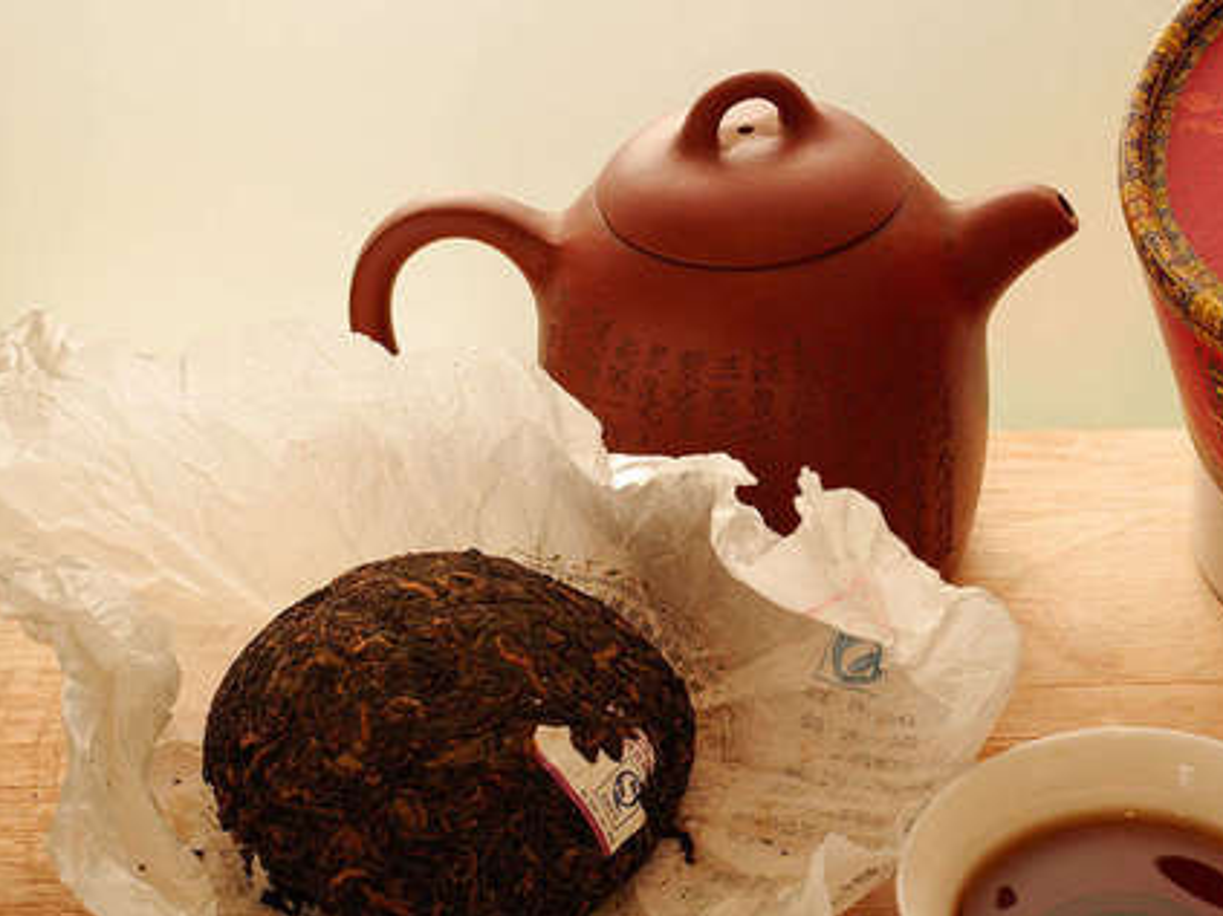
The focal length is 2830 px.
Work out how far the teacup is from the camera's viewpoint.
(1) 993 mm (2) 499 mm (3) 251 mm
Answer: 2
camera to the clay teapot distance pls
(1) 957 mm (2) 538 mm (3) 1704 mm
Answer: 2
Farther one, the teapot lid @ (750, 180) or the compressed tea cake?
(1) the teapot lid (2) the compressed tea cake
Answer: 1
